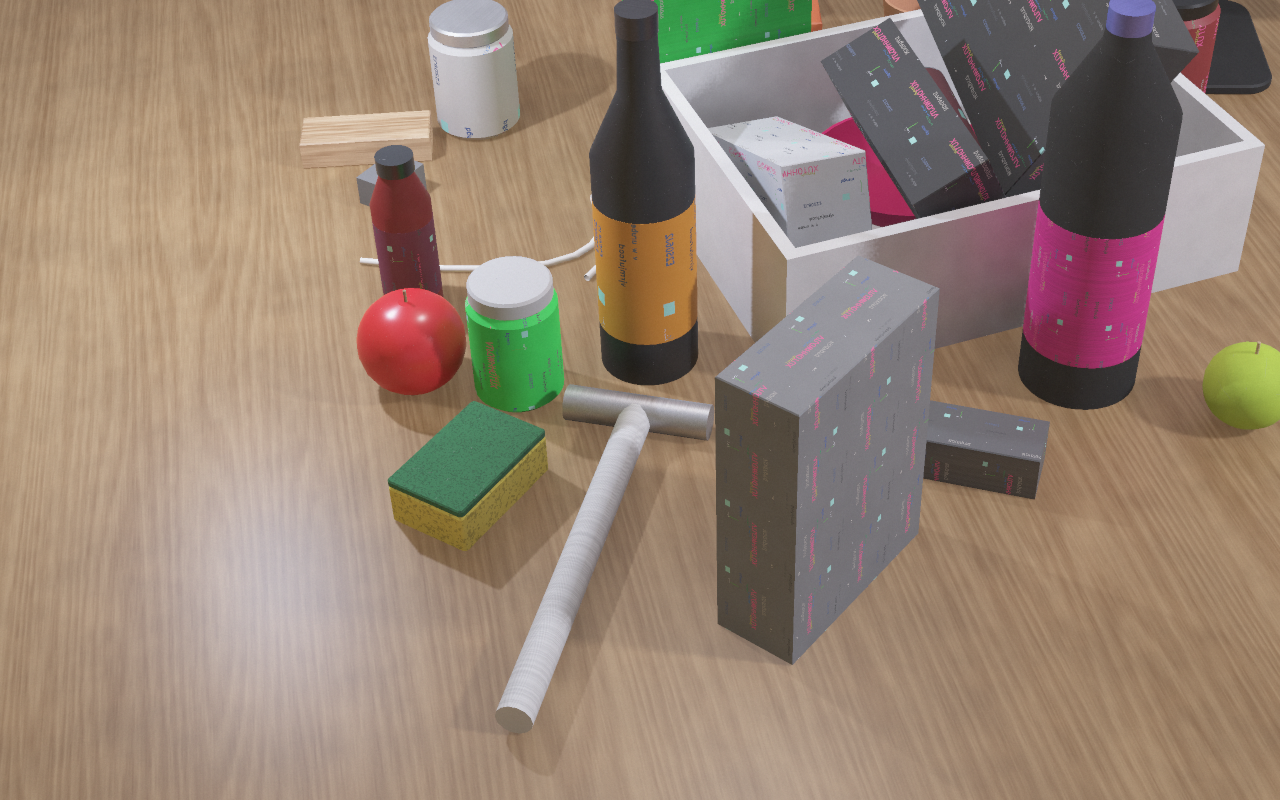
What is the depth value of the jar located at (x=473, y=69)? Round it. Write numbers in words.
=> one hundred sixty-three centimetres
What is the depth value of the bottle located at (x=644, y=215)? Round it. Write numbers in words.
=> one hundred thirty-one centimetres
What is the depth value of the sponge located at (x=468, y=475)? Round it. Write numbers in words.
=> one hundred twenty-eight centimetres
